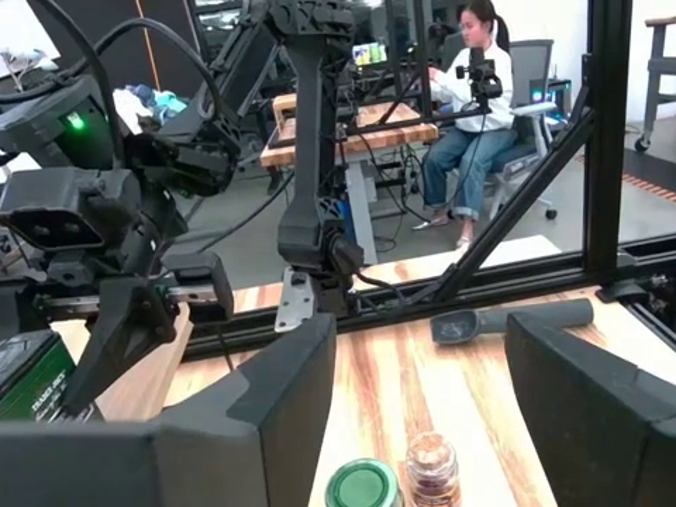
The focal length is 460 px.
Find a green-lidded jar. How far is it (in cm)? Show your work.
Position in the image: (362, 486)
Opposite edges: (328, 483), (397, 483)
Apparent size = 397 - 328 = 69 px
Actual size: about 4.3 cm
Depth = focal length * actual size / apparent size = 460 * 4.3 / 69 = 28.7 cm
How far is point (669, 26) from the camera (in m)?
3.46
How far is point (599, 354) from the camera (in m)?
0.08
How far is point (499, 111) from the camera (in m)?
2.37
